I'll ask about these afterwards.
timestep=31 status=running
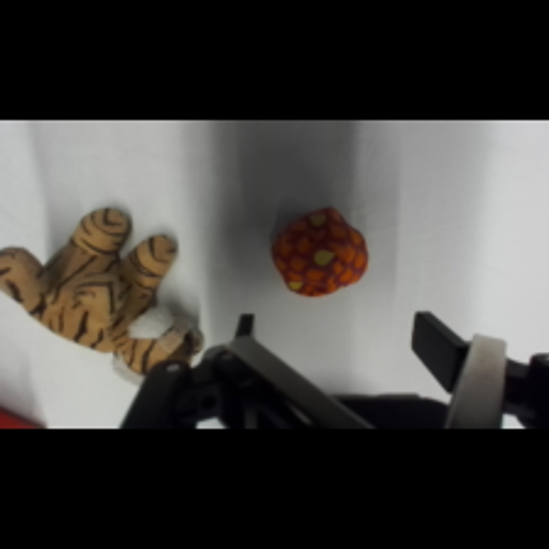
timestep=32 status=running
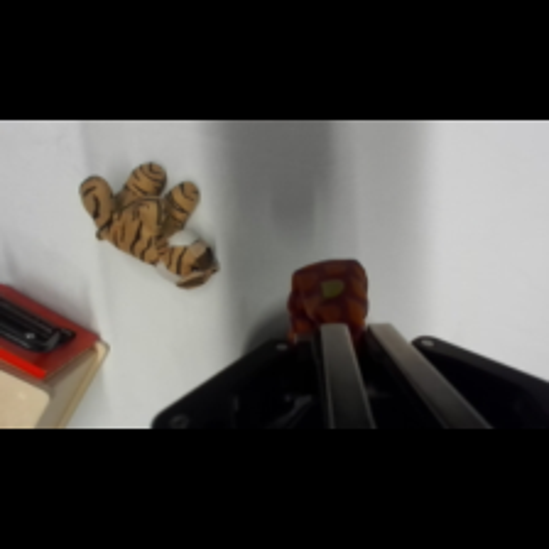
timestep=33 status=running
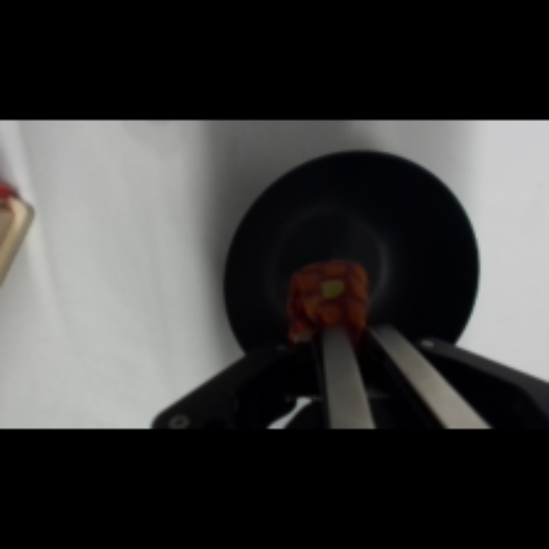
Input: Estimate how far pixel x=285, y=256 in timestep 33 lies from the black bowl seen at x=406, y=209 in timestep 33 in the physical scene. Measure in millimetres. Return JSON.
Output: {"value_mm": 98}
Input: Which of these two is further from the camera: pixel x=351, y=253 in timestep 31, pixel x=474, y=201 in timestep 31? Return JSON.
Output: {"value": "pixel x=474, y=201 in timestep 31"}
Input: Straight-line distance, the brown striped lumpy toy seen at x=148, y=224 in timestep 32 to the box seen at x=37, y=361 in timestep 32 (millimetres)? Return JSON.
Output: {"value_mm": 154}
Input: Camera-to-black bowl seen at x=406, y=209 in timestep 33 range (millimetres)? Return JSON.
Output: {"value_mm": 221}
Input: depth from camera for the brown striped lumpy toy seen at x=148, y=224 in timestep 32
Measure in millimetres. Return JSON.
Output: {"value_mm": 270}
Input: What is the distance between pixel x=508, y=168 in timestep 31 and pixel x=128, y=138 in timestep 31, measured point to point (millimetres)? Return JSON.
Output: {"value_mm": 301}
